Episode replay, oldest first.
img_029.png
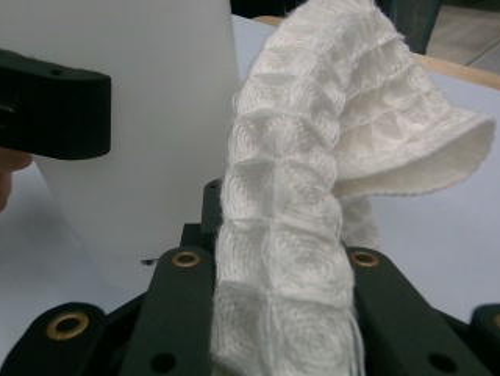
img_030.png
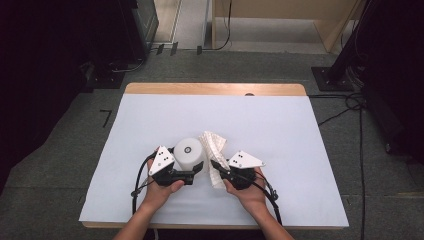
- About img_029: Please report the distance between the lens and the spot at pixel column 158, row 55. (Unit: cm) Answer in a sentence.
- The spot at pixel column 158, row 55 sits 11.1cm from the camera.
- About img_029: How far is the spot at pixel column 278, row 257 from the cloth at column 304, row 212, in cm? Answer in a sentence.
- The 3D distance between the spot at pixel column 278, row 257 and the cloth at column 304, row 212 comes to 1.1cm.
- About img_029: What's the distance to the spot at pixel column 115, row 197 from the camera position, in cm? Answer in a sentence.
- The spot at pixel column 115, row 197 has a depth from the camera of 13.9cm.
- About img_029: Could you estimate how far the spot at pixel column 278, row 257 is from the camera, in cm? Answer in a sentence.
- The depth of the spot at pixel column 278, row 257 is 6.5cm.
